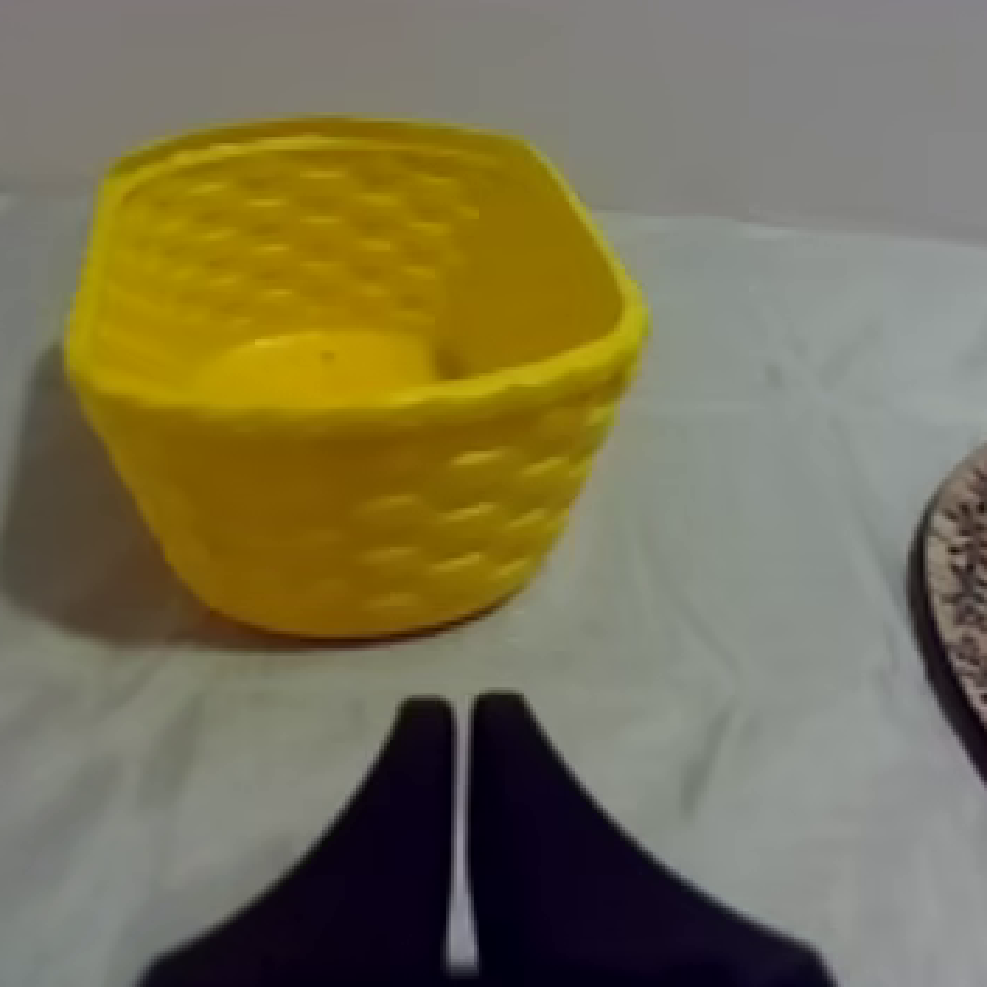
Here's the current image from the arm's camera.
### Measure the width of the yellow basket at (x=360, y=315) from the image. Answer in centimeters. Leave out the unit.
17.5

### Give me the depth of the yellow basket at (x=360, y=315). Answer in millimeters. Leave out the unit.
538

